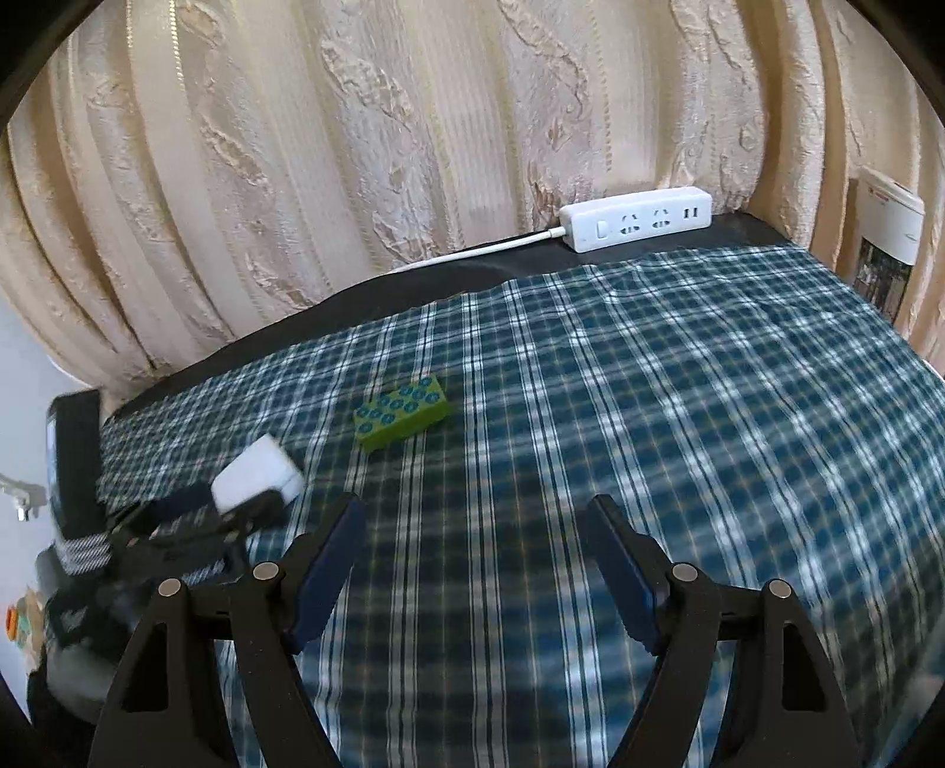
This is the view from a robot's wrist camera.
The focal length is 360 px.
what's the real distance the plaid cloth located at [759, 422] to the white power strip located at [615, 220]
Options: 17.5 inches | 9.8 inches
9.8 inches
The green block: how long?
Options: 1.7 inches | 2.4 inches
2.4 inches
